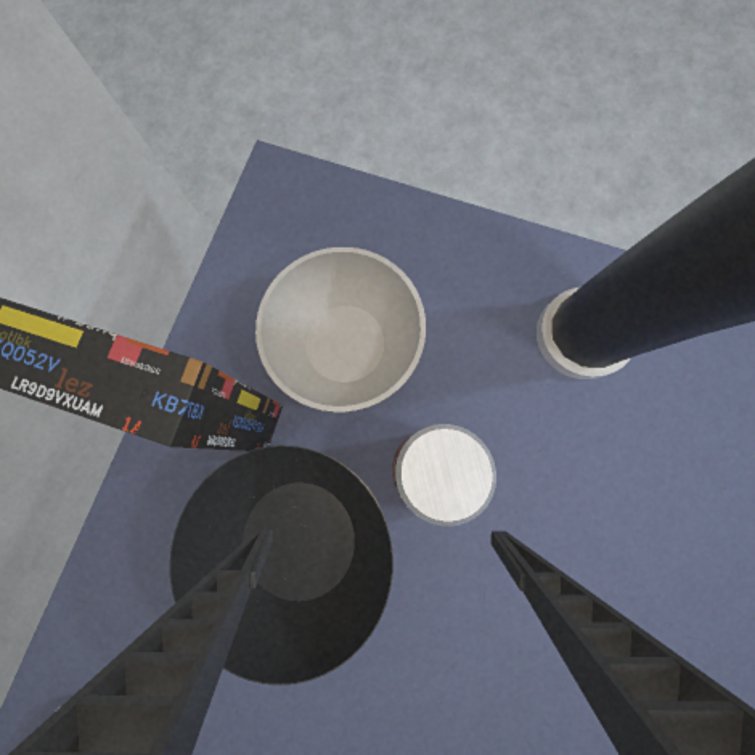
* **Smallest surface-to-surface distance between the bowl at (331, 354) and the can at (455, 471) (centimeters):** 3.8
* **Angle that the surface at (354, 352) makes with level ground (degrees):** 0
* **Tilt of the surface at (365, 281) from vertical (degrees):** 31
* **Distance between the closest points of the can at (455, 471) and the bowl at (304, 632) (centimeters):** 1.8
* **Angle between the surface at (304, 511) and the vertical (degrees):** 90
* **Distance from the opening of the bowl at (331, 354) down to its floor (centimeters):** 6.2
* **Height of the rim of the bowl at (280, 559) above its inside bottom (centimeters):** 8.3
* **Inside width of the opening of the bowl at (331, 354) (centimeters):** 14.2
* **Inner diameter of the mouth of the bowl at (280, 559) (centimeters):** 17.3
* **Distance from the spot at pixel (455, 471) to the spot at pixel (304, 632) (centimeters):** 20.1
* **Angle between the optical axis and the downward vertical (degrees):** 10
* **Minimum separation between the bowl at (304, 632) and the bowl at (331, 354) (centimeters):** 3.5
